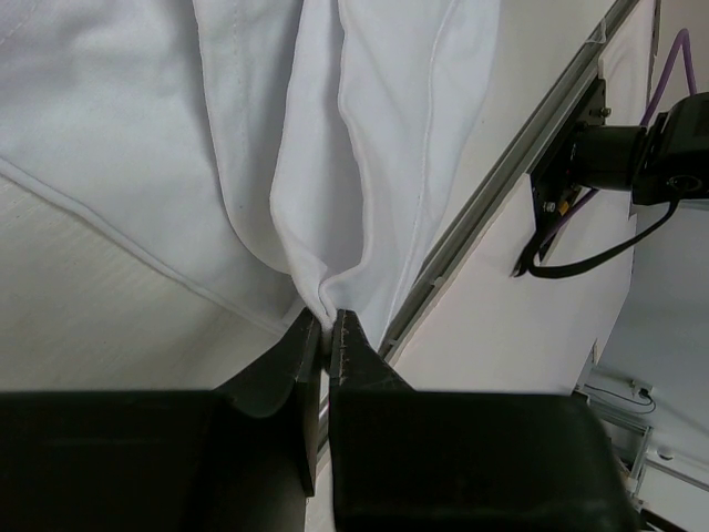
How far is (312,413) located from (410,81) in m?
0.167

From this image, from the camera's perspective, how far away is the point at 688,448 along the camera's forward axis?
66.22 inches

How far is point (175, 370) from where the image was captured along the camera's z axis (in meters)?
0.176

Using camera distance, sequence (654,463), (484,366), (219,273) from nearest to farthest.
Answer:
(219,273) < (484,366) < (654,463)

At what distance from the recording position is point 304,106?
173mm

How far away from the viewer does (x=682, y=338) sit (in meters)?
0.998

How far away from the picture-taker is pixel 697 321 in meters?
0.912

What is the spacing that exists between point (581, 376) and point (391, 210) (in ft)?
2.320

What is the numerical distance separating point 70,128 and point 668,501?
2.473 meters

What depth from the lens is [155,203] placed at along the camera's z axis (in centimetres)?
15.4

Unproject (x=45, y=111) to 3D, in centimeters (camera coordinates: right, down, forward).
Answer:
(-8.8, -4.7, 12.6)

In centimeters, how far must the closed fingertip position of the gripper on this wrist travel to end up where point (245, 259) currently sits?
5.8

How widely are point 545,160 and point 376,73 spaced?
0.266 meters

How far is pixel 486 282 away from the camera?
368 millimetres

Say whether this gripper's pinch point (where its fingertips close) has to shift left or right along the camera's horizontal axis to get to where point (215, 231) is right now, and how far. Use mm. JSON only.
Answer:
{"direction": "left", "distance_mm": 47}

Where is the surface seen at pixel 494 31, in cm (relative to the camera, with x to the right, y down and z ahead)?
(8.9, -14.3, 25.8)

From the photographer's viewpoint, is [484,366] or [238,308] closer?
[238,308]

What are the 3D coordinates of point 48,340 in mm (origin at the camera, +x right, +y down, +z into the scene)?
(-97, 23, 140)

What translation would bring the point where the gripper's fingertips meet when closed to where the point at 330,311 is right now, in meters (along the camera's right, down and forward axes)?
(0.000, -0.004, -0.011)

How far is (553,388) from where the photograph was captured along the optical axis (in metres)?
0.627

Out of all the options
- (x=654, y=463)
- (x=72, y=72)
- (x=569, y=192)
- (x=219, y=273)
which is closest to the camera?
(x=72, y=72)

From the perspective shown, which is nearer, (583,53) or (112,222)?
(112,222)

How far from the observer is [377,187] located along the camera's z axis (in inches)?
7.46

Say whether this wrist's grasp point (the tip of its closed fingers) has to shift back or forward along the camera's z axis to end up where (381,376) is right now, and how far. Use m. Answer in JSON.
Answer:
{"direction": "back", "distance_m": 0.061}

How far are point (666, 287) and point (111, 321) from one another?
40.25 inches

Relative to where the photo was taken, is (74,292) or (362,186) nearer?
(74,292)

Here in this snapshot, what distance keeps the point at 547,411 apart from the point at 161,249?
152 millimetres
